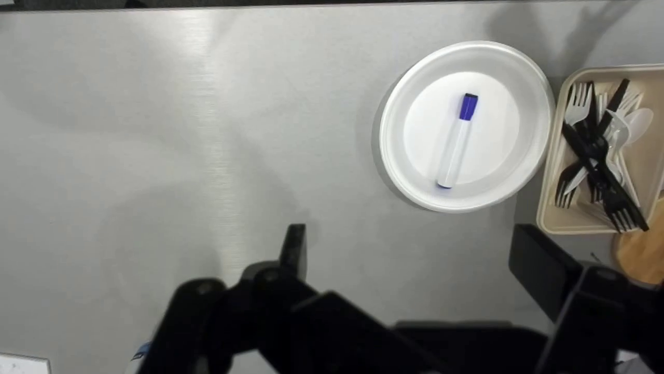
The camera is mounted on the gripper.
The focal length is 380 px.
Operator: Tell me if the blue-capped marker at (454,147) is nearer to the camera than 30cm.
Robot: no
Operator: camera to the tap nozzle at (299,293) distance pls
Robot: not in this picture
Operator: Distance of the spot at (587,72) relative to the white plate at (493,139)?
Robot: approximately 12.9cm
